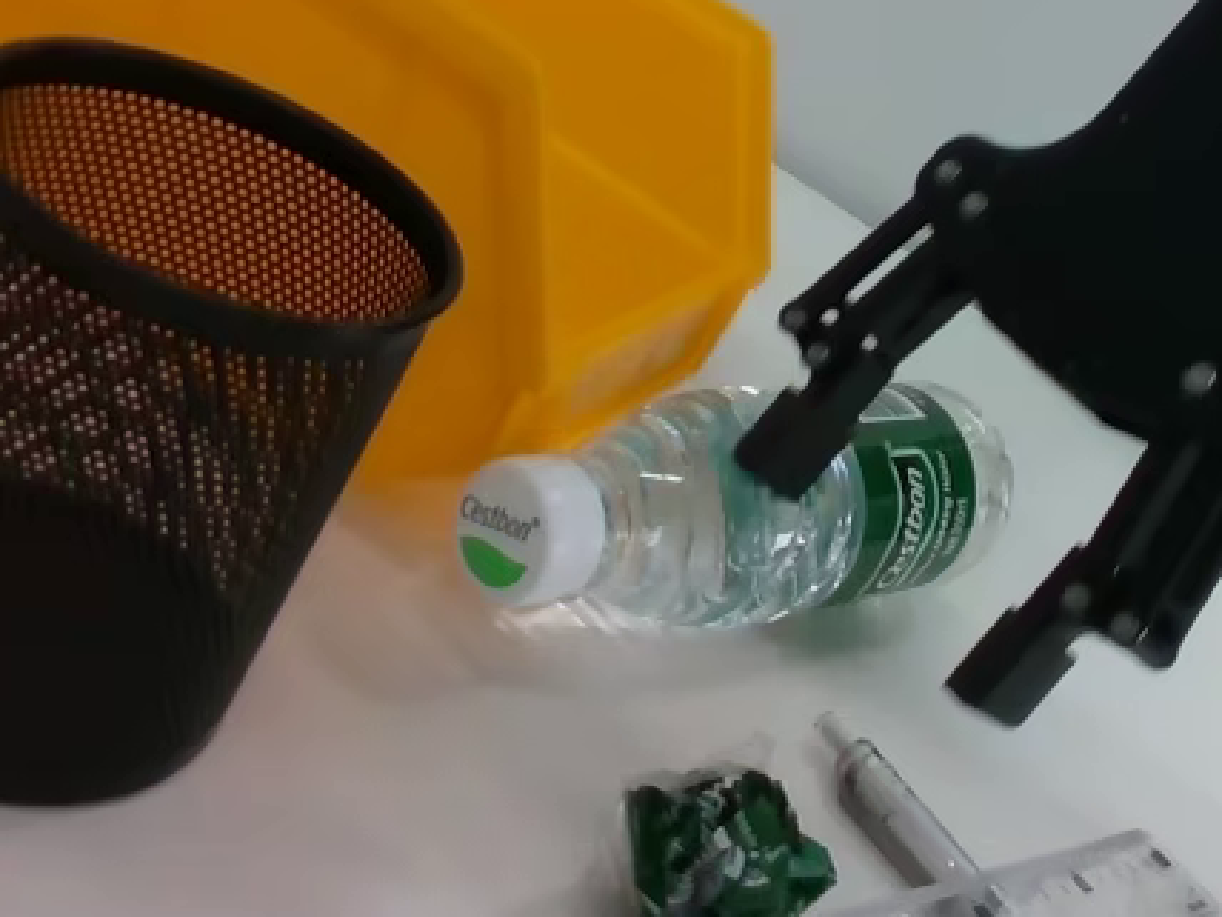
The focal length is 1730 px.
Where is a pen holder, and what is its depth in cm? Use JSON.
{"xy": [149, 404], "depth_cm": 26.1}
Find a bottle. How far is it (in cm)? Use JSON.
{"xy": [749, 509], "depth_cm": 41.4}
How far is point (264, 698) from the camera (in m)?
0.340
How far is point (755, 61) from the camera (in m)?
0.487
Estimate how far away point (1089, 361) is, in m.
0.331
